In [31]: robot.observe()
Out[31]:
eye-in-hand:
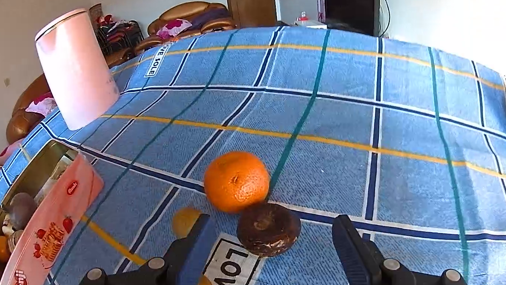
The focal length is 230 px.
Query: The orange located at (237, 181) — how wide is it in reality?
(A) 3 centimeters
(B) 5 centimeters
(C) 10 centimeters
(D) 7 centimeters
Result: B
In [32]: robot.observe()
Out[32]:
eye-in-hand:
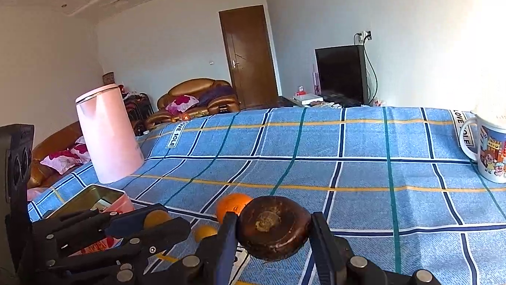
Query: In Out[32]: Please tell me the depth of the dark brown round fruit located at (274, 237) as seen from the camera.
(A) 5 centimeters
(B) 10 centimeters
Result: B
